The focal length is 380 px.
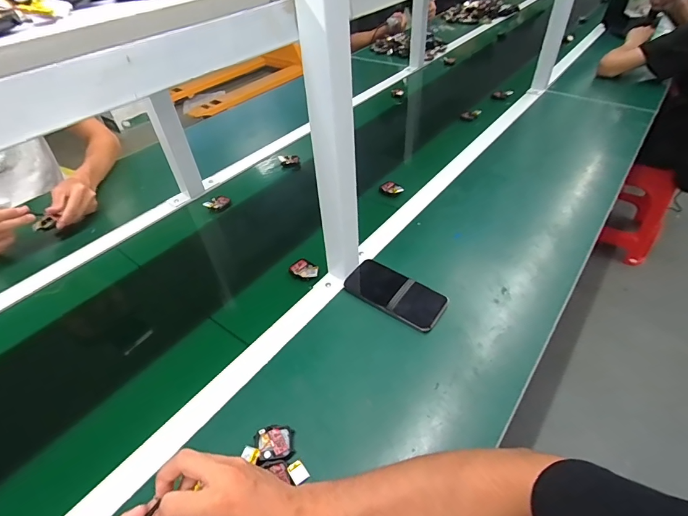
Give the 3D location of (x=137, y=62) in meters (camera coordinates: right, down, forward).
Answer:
(-0.159, -0.151, 0.288)

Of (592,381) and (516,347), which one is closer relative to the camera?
(516,347)

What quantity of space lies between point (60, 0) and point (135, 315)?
1.001 metres

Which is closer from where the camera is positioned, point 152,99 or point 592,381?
point 152,99

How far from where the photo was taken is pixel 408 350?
1.727 feet

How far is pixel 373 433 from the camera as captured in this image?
0.453 meters

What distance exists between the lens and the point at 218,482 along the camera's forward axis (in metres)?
0.323

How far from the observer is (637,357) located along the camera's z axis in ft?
4.056

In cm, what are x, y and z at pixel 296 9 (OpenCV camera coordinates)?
(-4.8, -25.0, 37.8)

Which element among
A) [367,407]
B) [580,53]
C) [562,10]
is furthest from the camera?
[580,53]

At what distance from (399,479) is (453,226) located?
1.503 ft

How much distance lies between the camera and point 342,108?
0.438 m

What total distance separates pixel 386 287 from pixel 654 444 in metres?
1.231

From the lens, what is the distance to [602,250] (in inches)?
53.11

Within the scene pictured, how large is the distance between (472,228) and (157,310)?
0.829 m

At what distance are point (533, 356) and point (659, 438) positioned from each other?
1.098 metres

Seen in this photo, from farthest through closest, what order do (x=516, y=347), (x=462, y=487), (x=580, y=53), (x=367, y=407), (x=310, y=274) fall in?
(x=580, y=53) → (x=310, y=274) → (x=516, y=347) → (x=367, y=407) → (x=462, y=487)

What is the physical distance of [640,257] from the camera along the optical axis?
1.289 meters

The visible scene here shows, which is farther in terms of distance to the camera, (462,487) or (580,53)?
(580,53)

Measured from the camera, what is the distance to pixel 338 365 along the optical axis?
0.512 metres

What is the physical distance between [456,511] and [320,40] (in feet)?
1.533

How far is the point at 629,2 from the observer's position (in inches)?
45.42

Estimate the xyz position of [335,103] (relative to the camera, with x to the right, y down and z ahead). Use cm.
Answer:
(-1.0, -17.3, 42.1)
